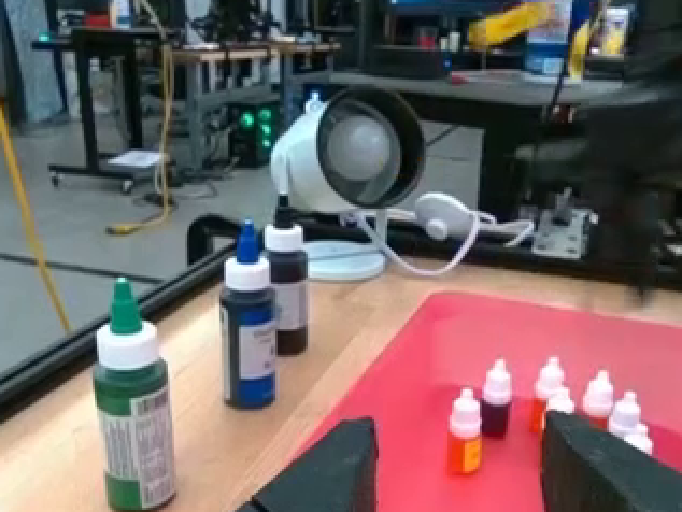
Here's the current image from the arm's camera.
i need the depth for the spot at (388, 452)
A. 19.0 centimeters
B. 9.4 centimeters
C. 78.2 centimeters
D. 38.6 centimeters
D. 38.6 centimeters
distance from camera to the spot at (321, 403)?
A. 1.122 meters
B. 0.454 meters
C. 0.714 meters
B. 0.454 meters
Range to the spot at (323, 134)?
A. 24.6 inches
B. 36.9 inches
A. 24.6 inches
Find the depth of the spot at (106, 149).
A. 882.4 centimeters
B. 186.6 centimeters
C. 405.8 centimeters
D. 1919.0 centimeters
C. 405.8 centimeters
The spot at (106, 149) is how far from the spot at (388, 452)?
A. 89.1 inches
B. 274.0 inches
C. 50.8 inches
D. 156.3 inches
D. 156.3 inches
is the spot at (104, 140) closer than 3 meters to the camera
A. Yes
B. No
B. No
